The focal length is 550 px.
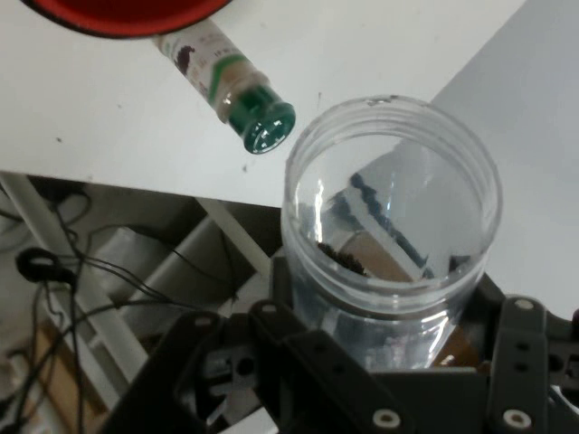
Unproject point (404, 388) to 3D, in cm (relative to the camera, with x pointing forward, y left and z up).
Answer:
(11.2, -2.3, -3.5)

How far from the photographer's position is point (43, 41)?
0.30 metres

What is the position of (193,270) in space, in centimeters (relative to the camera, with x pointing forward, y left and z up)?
(139.2, 24.6, -13.9)

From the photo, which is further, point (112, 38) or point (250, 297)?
point (250, 297)

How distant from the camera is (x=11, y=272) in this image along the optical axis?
4.330 feet

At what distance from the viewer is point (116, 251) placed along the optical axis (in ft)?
4.85

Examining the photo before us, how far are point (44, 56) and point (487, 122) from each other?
0.83m

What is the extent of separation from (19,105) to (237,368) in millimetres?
250

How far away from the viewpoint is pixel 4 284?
133.8 centimetres

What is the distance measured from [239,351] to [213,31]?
0.24 m

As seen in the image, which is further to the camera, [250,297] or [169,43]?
[250,297]

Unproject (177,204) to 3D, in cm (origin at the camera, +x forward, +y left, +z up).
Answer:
(151.6, 31.1, 3.2)

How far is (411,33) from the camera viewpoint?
0.56 meters

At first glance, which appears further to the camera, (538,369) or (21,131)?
(21,131)

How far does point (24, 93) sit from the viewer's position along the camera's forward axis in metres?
0.31

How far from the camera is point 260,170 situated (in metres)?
0.57

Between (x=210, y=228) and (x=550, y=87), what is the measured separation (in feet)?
2.54

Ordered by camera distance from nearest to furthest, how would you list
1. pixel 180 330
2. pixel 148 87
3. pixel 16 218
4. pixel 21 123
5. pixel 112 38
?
pixel 180 330 → pixel 112 38 → pixel 21 123 → pixel 148 87 → pixel 16 218

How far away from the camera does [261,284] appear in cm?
121.6

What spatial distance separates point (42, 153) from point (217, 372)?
0.28m

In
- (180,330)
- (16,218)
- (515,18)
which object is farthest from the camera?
(16,218)

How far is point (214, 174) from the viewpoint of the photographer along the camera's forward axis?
51.9cm

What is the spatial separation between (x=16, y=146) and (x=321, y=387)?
11.92 inches
